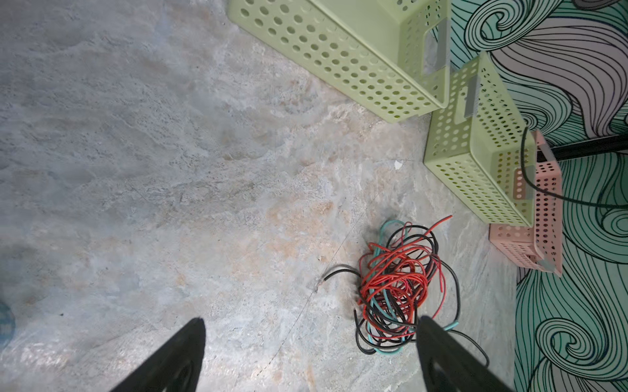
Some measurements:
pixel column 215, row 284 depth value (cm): 20.7
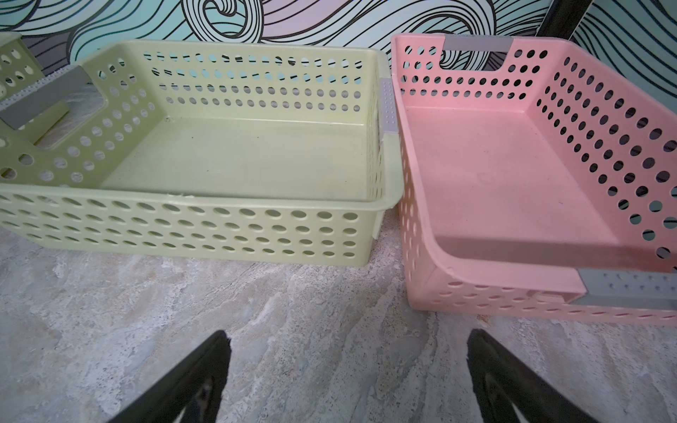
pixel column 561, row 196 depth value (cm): 23.9
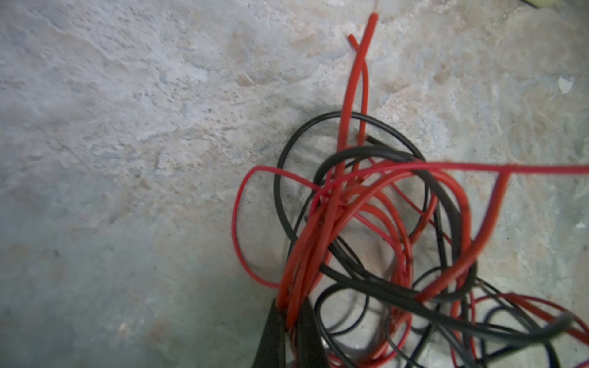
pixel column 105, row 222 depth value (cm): 8.5
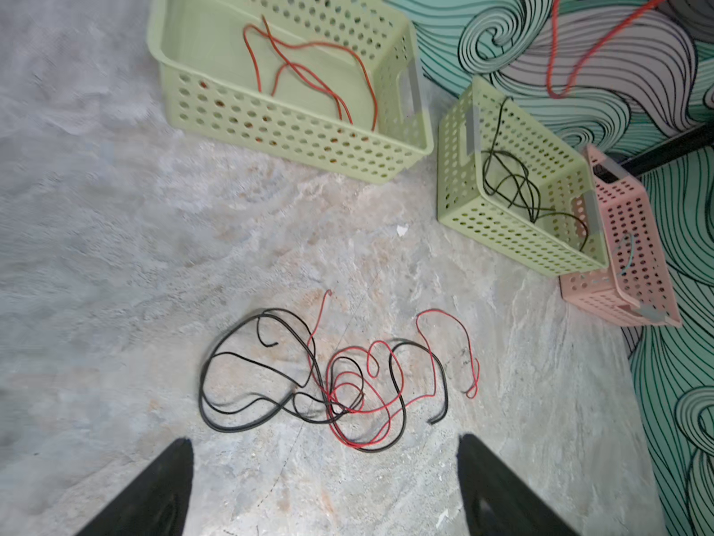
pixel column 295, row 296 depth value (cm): 31.7
